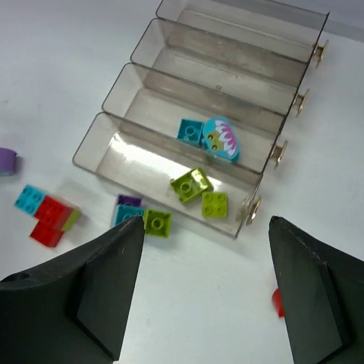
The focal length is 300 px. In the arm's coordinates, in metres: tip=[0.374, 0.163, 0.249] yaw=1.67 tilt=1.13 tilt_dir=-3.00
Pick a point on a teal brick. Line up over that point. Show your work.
Teal brick: pixel (189, 130)
Where the gripper would land: (226, 248)
Offset right in the image: about -0.047 m
Offset up in the image: about 0.157 m
Image right, in the arm's axes = (cos(yaw), sin(yaw)) = (cos(1.67), sin(1.67)) = (-0.099, 0.995)
Image up, in the arm's axes = (-sin(yaw), cos(yaw)) = (-0.995, -0.099)
Move = offset right * image right + offset up * image up = -0.047 * (-0.099, 0.995) + 0.157 * (-0.995, -0.099) = (-0.152, -0.062) m
New position = tip + move = (0.374, 0.163) + (-0.152, -0.062) = (0.222, 0.101) m
Length of the move = sqrt((-0.152)^2 + (-0.062)^2) = 0.164 m
Lined up before moving (within 0.02 m)? 0.164 >= 0.02, so no
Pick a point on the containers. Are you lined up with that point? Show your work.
Containers: pixel (128, 155)
Where the gripper would land: (226, 248)
Offset right in the image: about -0.138 m
Offset up in the image: about 0.132 m
Image right, in the arm's axes = (cos(yaw), sin(yaw)) = (cos(1.67), sin(1.67)) = (-0.099, 0.995)
Image up, in the arm's axes = (-sin(yaw), cos(yaw)) = (-0.995, -0.099)
Move = offset right * image right + offset up * image up = -0.138 * (-0.099, 0.995) + 0.132 * (-0.995, -0.099) = (-0.118, -0.150) m
New position = tip + move = (0.374, 0.163) + (-0.118, -0.150) = (0.256, 0.013) m
Length of the move = sqrt((-0.118)^2 + (-0.150)^2) = 0.191 m
Lined up (within 0.02 m)? 0.191 >= 0.02, so no
